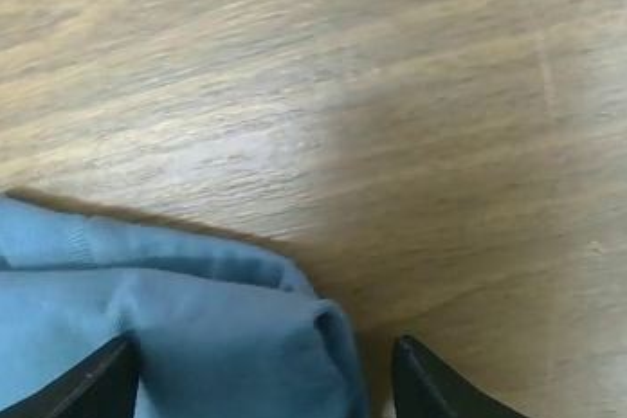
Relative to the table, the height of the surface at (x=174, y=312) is 0.8 inches.
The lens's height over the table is 5.6 inches.
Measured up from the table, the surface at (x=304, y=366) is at 0.8 inches.
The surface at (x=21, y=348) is 0.8 inches above the table.
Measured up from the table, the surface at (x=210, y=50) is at 0.0 inches.
